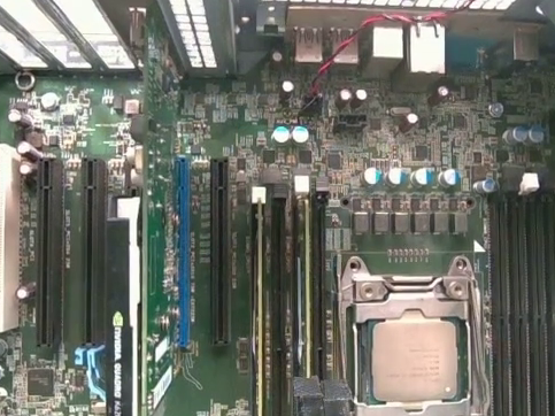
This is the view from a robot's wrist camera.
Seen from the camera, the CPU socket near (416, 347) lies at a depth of 222 mm.
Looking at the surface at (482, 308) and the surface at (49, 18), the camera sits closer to the surface at (49, 18).
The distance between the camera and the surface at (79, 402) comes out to 219 mm.
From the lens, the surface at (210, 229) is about 228 mm away.
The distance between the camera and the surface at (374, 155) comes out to 235 mm.
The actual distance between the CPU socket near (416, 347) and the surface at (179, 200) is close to 136 mm.
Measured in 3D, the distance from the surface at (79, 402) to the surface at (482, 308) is 208 mm.
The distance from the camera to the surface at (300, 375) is 222 mm.
